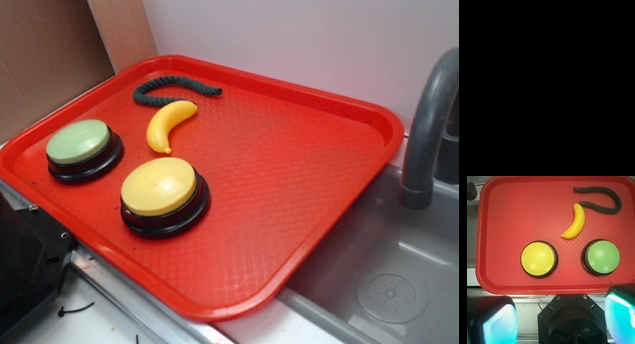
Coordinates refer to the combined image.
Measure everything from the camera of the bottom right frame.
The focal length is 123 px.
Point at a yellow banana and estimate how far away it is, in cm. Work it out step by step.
Position in the image: (575, 221)
Edges: (569, 238), (582, 207)
Size in pixels = √((582 - 569)² + (238 - 207)²) = 34 px
Real size ≈ 8.3 cm
Distance = focal length × real size / size in pixels = 123 × 8.3 / 34 = 30.0 cm
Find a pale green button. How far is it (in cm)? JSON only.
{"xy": [602, 257], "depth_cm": 27.0}
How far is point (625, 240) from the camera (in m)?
0.307
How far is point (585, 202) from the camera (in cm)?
30.6
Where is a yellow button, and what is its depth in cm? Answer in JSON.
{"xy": [538, 258], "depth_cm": 27.0}
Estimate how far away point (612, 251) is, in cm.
27.3
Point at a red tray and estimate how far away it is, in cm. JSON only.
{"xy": [504, 217], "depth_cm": 30.6}
